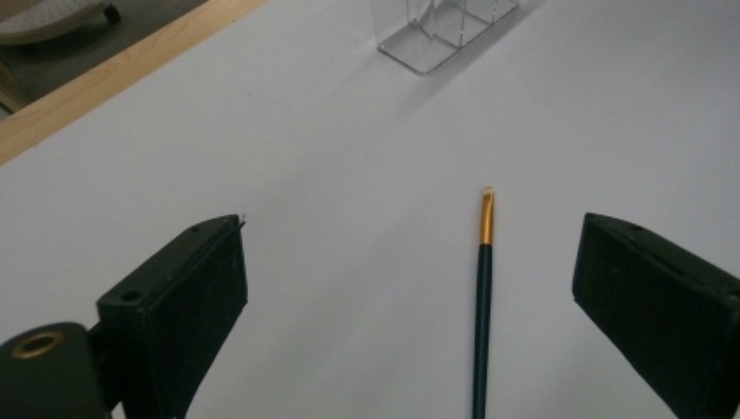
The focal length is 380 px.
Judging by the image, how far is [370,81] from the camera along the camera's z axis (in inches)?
11.98

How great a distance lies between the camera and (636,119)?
25.6cm

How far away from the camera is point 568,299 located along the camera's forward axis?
0.661 ft

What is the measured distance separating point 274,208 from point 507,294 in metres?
0.153

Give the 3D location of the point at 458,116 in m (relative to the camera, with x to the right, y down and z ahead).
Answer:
(0.064, -0.068, 0.275)

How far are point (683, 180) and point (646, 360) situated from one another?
209 mm

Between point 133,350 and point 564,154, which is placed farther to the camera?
point 564,154

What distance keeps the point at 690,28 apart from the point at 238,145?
0.362m

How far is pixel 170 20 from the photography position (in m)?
1.495

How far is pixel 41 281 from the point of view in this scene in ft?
0.799

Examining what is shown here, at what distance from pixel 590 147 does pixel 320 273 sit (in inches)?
7.63

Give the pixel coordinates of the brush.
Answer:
(484, 297)

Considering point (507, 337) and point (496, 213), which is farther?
point (496, 213)

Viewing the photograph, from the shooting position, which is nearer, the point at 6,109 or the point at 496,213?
the point at 496,213

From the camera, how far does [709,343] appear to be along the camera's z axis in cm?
6.3

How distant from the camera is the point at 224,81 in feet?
1.068

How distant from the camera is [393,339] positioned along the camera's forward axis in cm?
20.1

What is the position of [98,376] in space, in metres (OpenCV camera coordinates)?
(-0.039, 0.024, 0.054)
